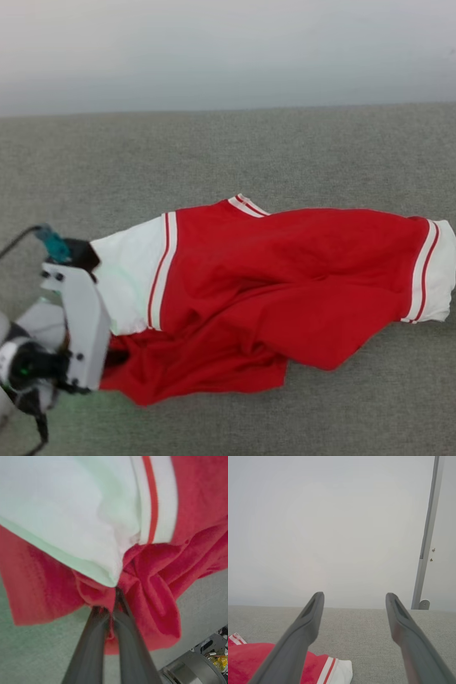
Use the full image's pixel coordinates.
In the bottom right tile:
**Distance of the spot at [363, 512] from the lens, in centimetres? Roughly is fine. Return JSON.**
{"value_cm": 49}

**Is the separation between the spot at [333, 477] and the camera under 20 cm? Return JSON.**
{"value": false}

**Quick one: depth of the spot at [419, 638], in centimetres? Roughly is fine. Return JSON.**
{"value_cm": 7}

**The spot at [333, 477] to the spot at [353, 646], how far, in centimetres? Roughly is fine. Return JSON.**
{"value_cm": 45}

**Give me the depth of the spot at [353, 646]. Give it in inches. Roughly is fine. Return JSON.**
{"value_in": 12}

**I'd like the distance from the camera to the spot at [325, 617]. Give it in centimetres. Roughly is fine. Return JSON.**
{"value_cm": 40}

